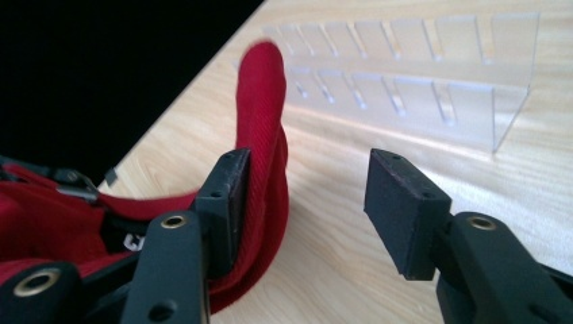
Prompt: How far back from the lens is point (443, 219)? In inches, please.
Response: About 2.9 in.

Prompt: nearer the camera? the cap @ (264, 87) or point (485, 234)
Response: Point (485, 234) is closer.

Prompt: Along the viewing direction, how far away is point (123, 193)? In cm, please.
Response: The camera is 47.0 cm from point (123, 193).

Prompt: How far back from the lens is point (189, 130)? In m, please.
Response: Somewhere near 0.472 m.

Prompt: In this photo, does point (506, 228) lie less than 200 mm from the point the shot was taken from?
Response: Yes

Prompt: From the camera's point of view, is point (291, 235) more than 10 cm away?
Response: Yes

